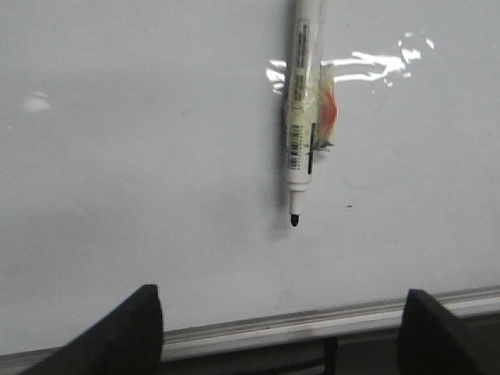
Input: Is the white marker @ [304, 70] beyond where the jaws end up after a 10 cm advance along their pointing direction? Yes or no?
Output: yes
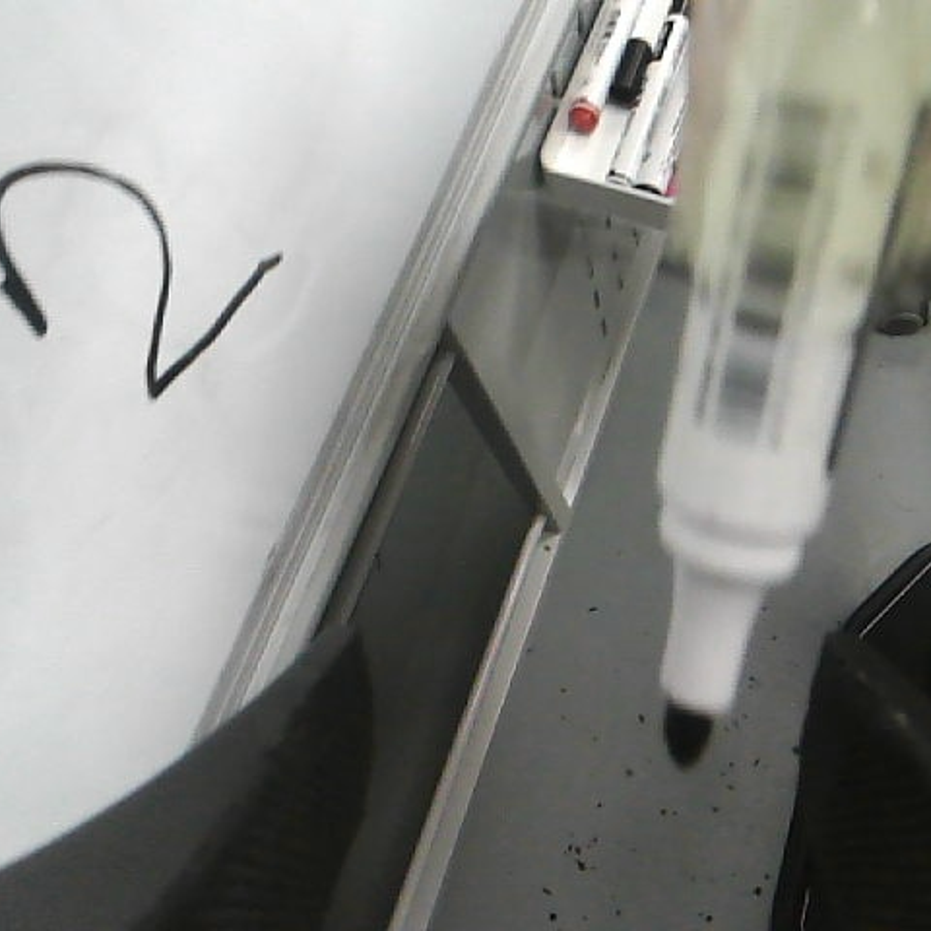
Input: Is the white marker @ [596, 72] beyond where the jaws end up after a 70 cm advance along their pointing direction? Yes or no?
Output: no
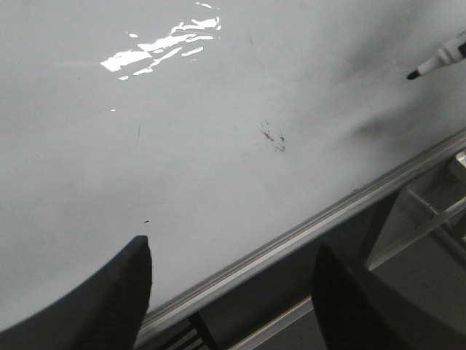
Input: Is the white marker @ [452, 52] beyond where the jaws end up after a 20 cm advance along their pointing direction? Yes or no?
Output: no
